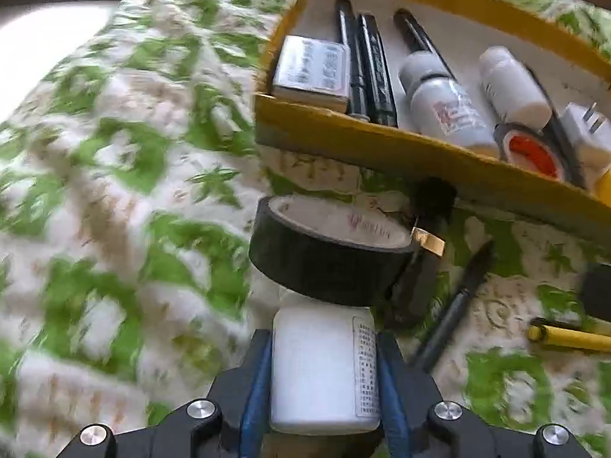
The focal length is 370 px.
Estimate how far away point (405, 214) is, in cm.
17.0
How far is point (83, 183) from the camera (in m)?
0.127
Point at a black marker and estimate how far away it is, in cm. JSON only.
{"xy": [345, 34], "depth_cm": 21.5}
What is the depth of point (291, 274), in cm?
10.8
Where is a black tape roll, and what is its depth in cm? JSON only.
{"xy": [322, 249], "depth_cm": 10.3}
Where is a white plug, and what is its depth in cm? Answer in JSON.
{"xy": [589, 130], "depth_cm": 20.3}
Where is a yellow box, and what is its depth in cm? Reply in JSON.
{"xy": [285, 125], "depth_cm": 16.0}
